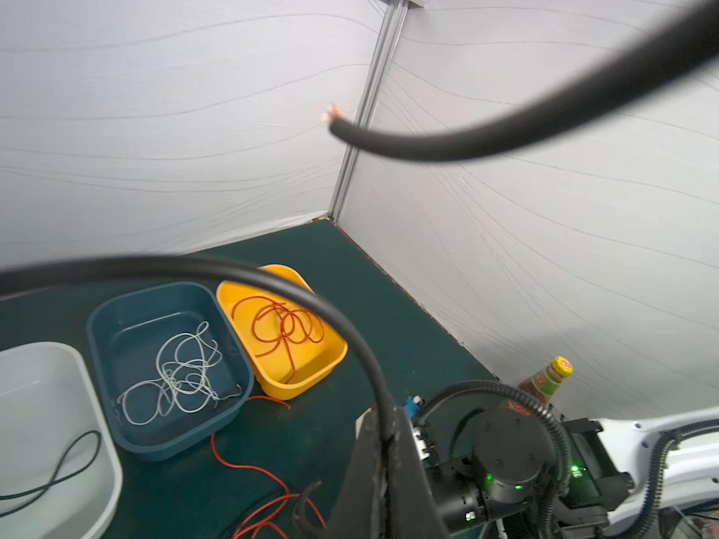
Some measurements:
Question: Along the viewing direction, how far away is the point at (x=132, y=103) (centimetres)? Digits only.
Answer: 46.6

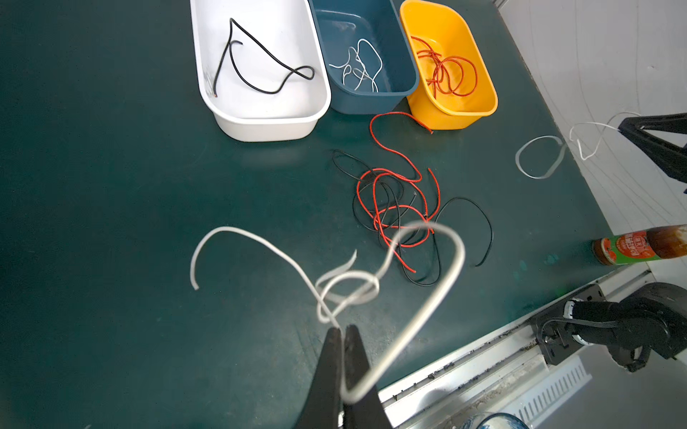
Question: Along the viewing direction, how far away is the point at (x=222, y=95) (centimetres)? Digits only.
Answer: 35.4

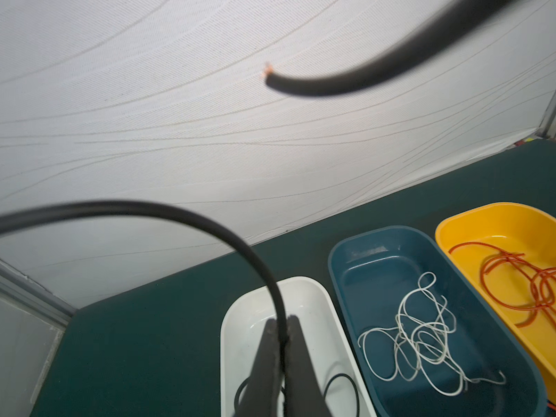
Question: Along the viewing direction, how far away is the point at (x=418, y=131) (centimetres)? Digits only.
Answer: 48.4

